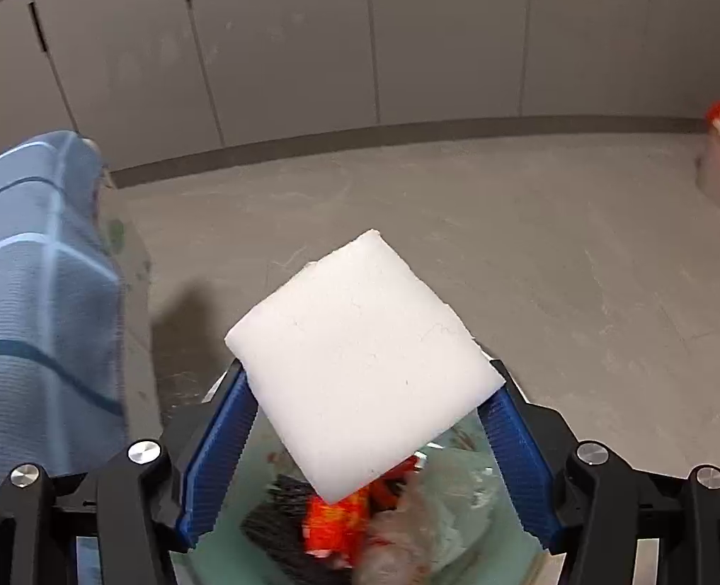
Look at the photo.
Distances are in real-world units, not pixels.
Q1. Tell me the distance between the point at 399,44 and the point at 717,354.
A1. approximately 99.4cm

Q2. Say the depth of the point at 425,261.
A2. approximately 88.2cm

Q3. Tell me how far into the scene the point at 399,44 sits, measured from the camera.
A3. approximately 93.5cm

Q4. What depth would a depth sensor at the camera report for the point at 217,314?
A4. approximately 83.8cm

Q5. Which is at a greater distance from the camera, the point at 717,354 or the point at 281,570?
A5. the point at 717,354

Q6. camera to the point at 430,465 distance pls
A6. approximately 28.8cm

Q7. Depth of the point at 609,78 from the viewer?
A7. approximately 101.2cm

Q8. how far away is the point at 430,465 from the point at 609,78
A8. approximately 123.2cm

